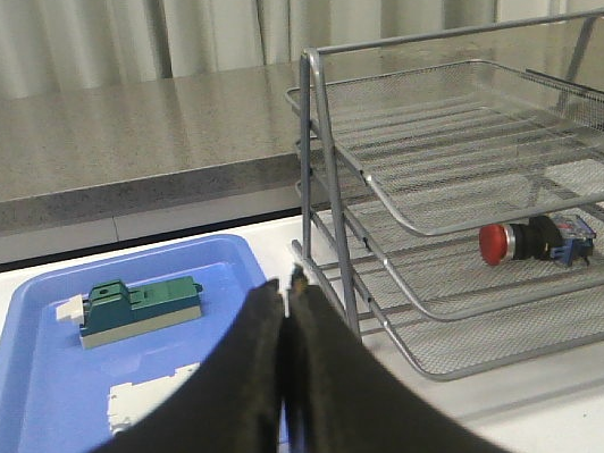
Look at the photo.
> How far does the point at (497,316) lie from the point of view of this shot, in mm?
539 mm.
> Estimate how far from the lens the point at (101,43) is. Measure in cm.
122.6 cm.
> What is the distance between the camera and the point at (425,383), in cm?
48.7 cm.
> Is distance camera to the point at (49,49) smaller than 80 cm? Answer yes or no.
No.
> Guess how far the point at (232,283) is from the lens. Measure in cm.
63.7 cm.
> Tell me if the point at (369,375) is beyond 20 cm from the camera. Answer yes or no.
No.
